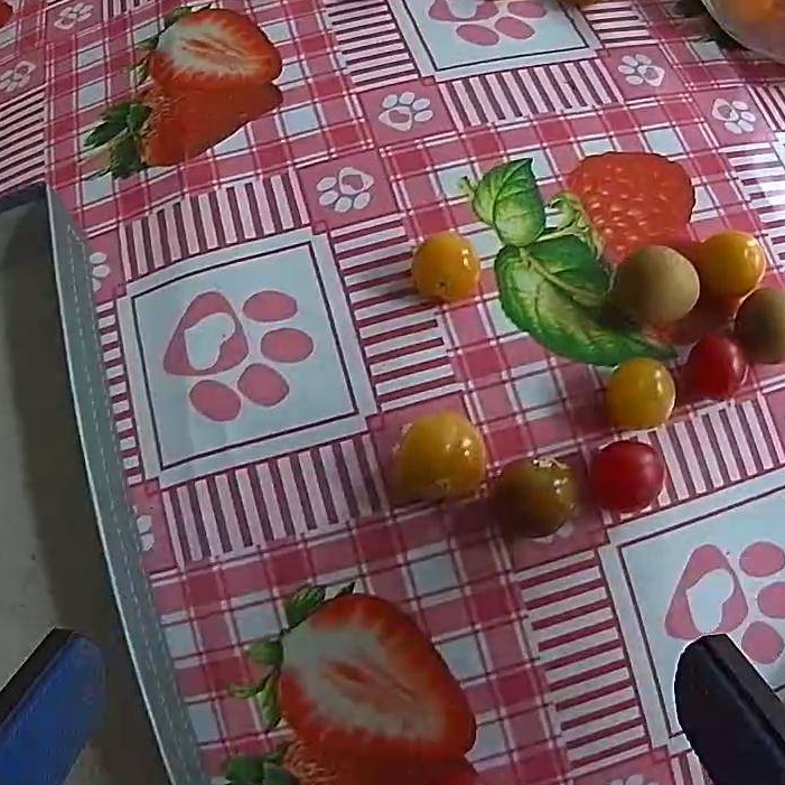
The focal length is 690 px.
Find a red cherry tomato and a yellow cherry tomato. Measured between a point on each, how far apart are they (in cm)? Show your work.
Red cherry tomato: at (631, 468), depth: about 18.5 cm
Yellow cherry tomato: at (437, 464), depth: about 18.4 cm
Difference across the image: about 5.5 cm
Depth difference = 18.5 - 18.4 = 0.1 cm
Straight-line distance = sqrt(difference across the image^2 + depth difference^2) = sqrt(5.5^2 + 0.1^2) = 5.5 cm
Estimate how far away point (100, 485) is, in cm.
17.8
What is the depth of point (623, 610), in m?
0.192
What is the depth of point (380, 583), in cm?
19.8
